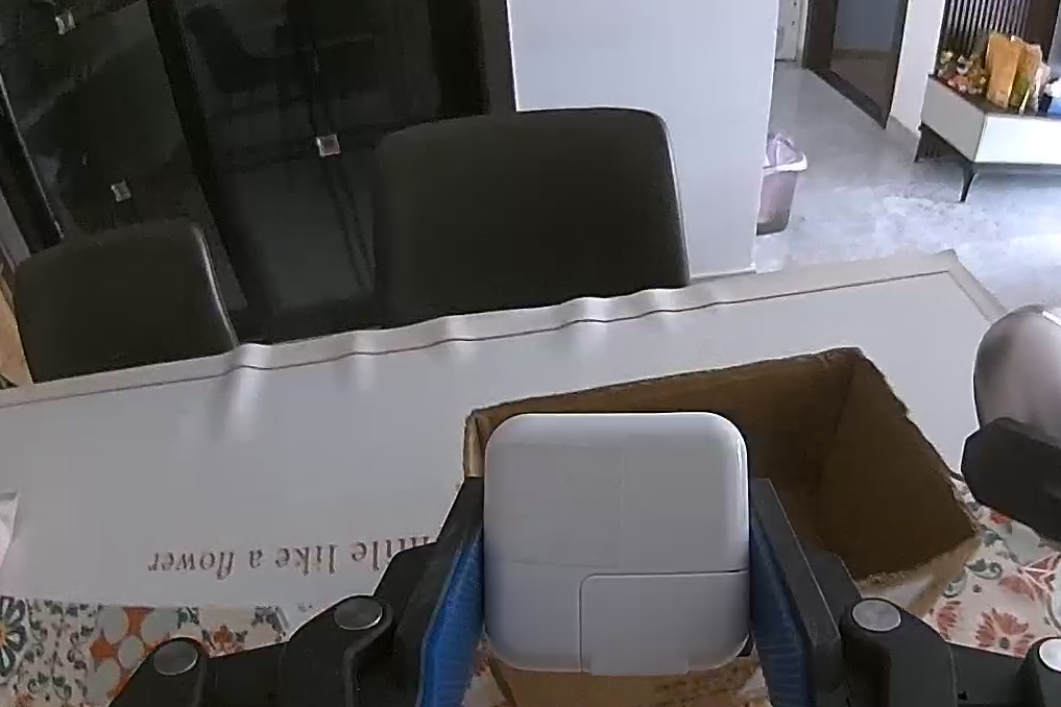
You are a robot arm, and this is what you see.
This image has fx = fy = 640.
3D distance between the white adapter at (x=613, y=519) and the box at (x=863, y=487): 31.5 cm.
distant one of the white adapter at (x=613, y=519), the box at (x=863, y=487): The box.
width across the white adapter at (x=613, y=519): 4.2 cm.
